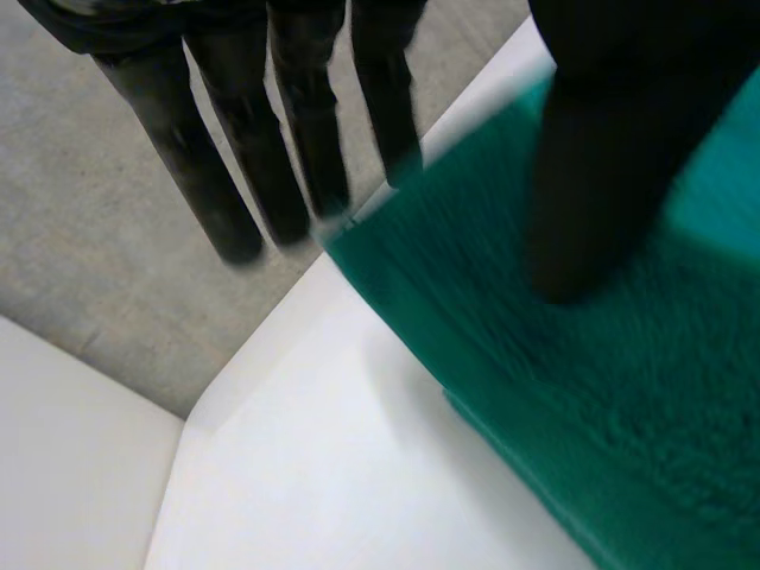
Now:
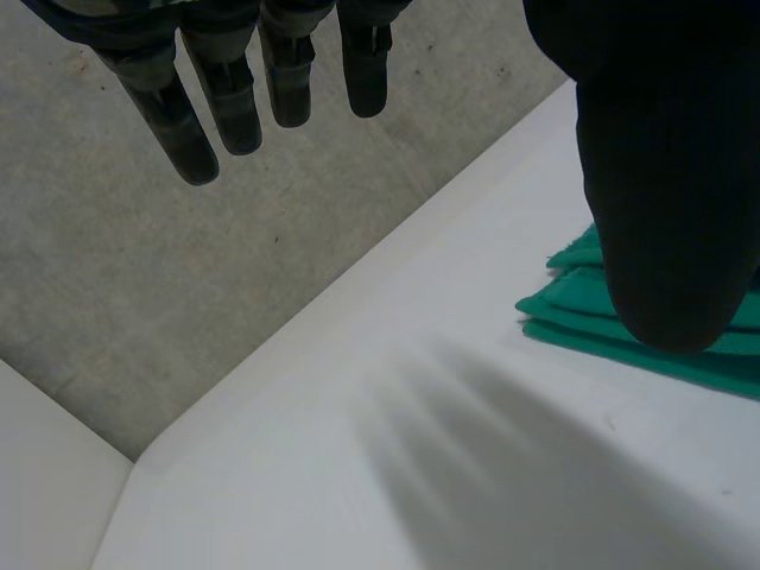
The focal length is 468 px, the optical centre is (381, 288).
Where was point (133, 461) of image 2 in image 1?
[183, 418]
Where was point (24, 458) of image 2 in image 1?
[50, 430]
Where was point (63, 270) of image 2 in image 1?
[56, 203]
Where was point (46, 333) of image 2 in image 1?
[54, 283]
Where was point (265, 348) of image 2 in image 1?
[314, 271]
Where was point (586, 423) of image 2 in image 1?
out of view
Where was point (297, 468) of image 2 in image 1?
[398, 415]
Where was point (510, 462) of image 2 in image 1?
out of view
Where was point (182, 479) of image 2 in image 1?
[237, 438]
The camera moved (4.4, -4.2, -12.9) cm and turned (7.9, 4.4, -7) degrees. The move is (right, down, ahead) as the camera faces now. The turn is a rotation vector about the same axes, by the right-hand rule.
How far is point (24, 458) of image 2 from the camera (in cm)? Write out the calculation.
Same point in image 1: (50, 430)
Lens distortion: small
Without the rotation = (50, 430) rotated by (-7.9, -4.4, 7) degrees = (-47, 466)
Shift in x = -47 - 24 = -71 px
Pixels from centre = -47 - 381 = -428 px
Depth = (focal length · move right - pixels from centre · move ahead) / shift = (468 · 4.4 - (-428) · (-12.9)) / (-71) = (2059.2 - 5521.2) / (-71) = -3462 / (-71) = 48.8 cm
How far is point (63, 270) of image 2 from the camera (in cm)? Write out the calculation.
Same point in image 1: (56, 203)
Lens distortion: small
Without the rotation = (56, 203) rotated by (-7.9, -4.4, 7) degrees = (17, 223)
Shift in y = 223 - 270 = -47 px
Pixels from centre = 223 - 288 = -65 px
Depth = (focal length · move down - pixels from centre · move ahead) / shift = (468 · (-4.2) - (-65) · (-12.9)) / (-47) = (-1965.6 - 838.5) / (-47) = -2804.1 / (-47) = 59.7 cm
